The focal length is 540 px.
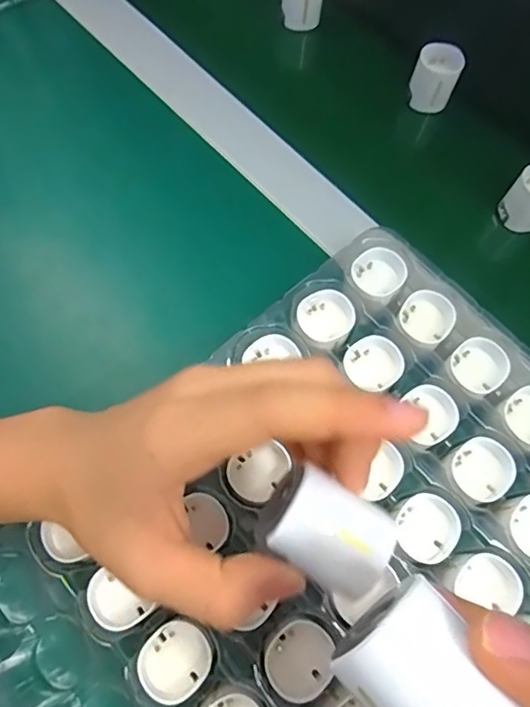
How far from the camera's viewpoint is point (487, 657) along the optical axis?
0.351ft

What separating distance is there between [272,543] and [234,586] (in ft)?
0.06

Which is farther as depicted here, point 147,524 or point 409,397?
point 409,397

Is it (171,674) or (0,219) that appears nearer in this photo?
(171,674)

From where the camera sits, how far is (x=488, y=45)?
58.1 centimetres

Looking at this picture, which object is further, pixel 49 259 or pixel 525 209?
pixel 49 259

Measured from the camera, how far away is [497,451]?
0.879 feet

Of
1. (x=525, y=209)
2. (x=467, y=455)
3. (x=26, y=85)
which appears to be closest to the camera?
(x=467, y=455)

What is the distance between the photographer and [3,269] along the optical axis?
493 millimetres

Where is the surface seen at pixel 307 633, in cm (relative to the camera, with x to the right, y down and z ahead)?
(2.0, 12.7, 24.5)

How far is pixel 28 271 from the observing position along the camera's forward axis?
19.83 inches

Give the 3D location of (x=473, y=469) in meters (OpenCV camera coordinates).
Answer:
(0.106, 0.059, 0.274)

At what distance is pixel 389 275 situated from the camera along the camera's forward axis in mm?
313

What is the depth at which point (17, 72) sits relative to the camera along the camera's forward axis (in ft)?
1.32

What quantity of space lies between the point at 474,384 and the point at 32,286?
0.41 m

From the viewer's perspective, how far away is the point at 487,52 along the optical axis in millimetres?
583

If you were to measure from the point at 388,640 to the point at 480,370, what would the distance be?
201 millimetres

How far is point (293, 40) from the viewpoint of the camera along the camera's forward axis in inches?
17.68

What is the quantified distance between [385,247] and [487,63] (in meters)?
0.42

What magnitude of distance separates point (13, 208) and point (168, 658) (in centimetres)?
38.9

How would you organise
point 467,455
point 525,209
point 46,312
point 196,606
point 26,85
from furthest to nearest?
1. point 46,312
2. point 26,85
3. point 525,209
4. point 467,455
5. point 196,606

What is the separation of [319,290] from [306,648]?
17.5cm

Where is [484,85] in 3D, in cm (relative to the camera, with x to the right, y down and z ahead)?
(24.2, -29.5, 59.5)
